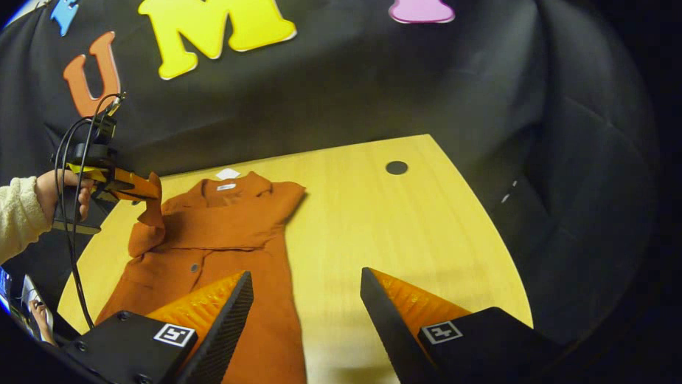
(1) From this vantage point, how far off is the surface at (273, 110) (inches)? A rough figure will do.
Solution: 22 inches
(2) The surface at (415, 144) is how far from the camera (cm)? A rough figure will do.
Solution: 67 centimetres
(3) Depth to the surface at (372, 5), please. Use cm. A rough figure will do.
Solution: 36 centimetres
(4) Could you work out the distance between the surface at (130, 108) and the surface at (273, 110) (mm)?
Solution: 462 millimetres
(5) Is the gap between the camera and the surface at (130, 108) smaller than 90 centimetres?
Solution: yes
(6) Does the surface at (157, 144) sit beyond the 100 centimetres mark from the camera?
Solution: no
